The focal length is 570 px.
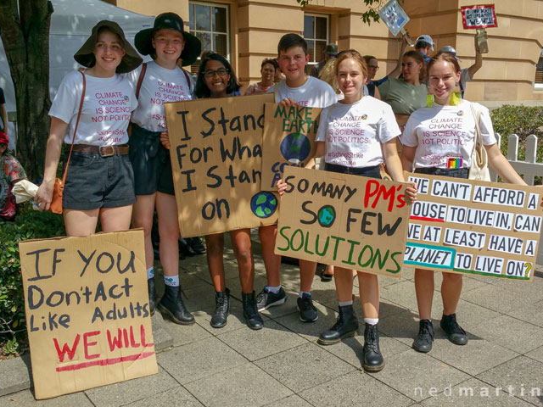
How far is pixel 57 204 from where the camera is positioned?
133 inches

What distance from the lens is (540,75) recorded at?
18.3 meters

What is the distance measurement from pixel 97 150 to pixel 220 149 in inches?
33.9

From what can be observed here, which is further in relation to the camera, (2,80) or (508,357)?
(2,80)

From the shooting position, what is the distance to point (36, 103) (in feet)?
15.7

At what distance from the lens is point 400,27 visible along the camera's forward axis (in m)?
7.41

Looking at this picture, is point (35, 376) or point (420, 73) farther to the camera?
point (420, 73)

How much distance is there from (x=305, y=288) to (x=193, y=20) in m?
9.24

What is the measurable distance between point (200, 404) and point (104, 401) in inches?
21.4

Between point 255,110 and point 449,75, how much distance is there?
1.30 metres

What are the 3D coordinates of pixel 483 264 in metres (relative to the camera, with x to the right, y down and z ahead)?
(1.40, 0.40, 3.74)

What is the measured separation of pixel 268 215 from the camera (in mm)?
4055

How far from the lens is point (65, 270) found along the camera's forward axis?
328 cm

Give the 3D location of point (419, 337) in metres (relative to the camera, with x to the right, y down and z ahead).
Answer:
(0.99, 0.90, 3.79)

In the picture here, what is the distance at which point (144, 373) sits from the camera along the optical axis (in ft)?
11.2

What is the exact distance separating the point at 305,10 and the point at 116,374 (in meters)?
11.6

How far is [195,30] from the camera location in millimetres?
12060

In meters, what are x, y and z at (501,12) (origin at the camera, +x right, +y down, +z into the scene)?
(5.95, -4.96, 14.68)

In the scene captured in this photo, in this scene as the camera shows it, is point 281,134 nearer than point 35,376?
No

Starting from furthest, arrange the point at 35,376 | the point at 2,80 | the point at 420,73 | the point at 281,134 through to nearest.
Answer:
the point at 2,80 → the point at 420,73 → the point at 281,134 → the point at 35,376

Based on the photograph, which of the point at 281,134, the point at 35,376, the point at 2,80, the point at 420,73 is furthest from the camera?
the point at 2,80

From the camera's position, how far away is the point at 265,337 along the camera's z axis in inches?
155

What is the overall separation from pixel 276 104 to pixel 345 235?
1.04 meters
